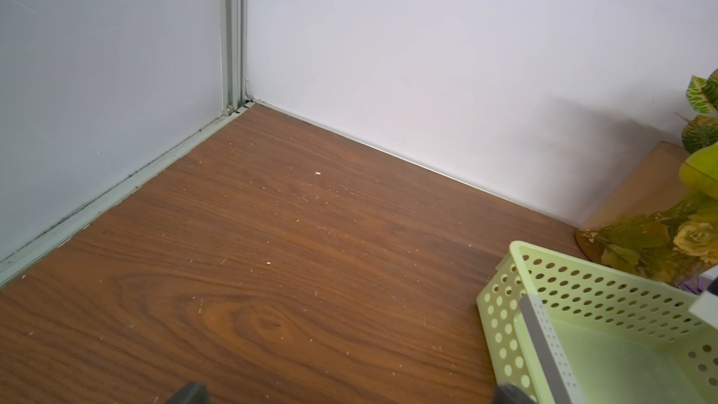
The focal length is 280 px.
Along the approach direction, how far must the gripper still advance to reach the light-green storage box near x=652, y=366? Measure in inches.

6.7 inches

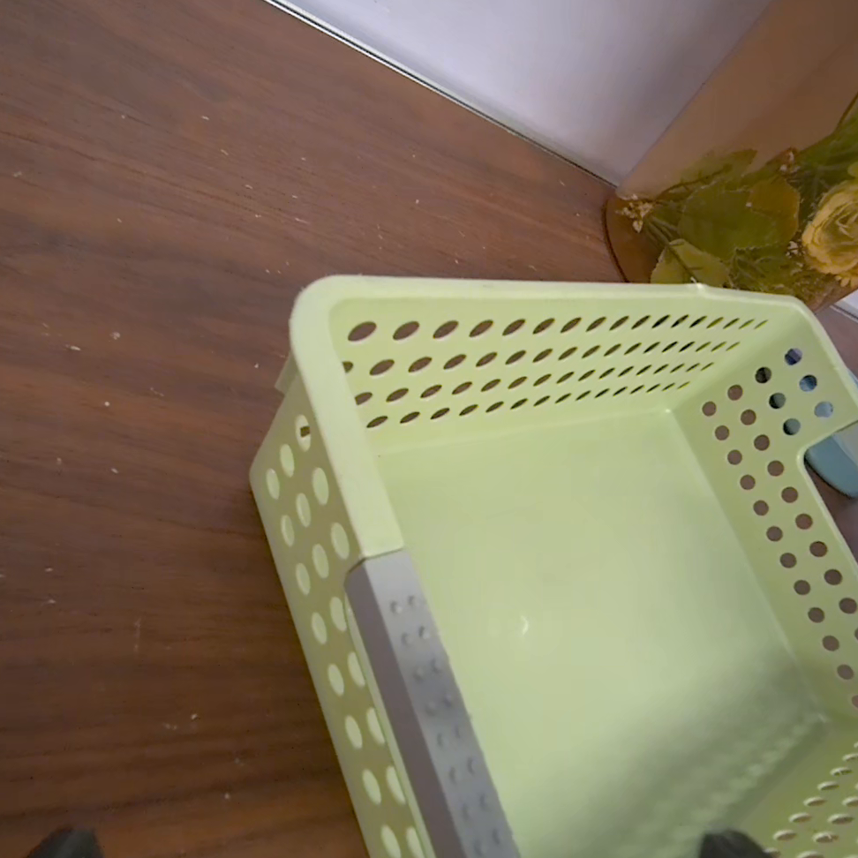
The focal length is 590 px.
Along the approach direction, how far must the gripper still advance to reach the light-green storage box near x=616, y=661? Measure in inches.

5.7 inches

